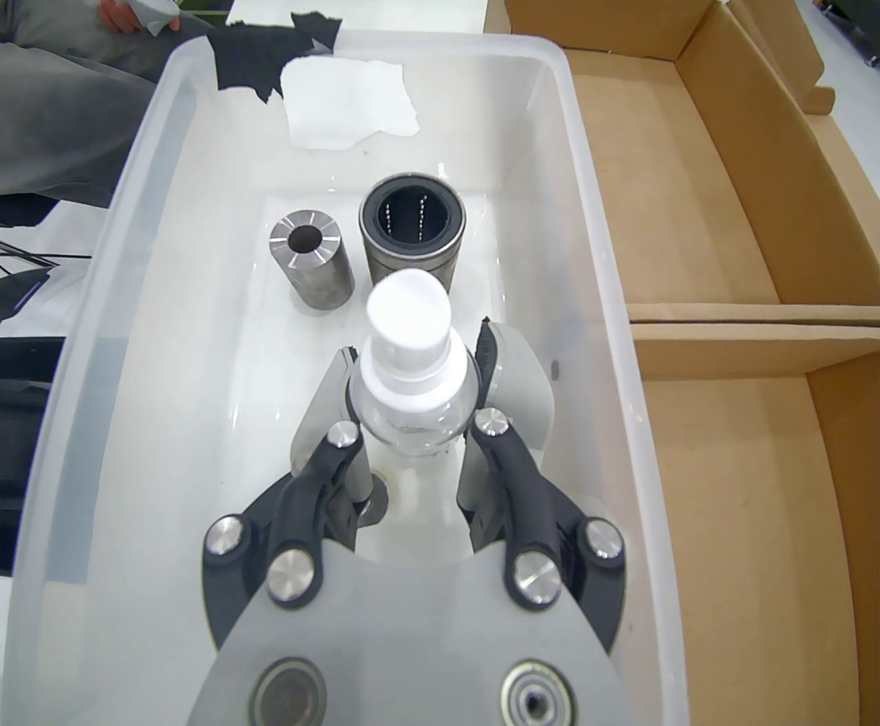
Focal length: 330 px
The z-distance from the camera to the bearing is seven inches.
The distance from the camera to the metal cylinder is seven inches.
The true length of the metal cylinder, not its pixel size, is two inches.
